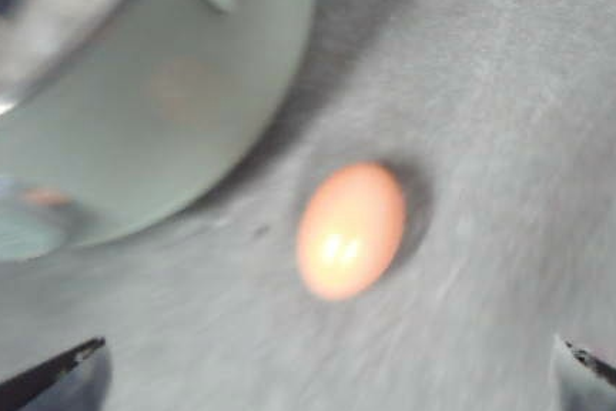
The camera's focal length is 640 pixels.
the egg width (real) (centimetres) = 4.3
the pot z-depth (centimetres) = 23.0
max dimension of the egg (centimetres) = 6.2
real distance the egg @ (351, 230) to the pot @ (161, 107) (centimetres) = 8.7
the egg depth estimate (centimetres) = 26.3
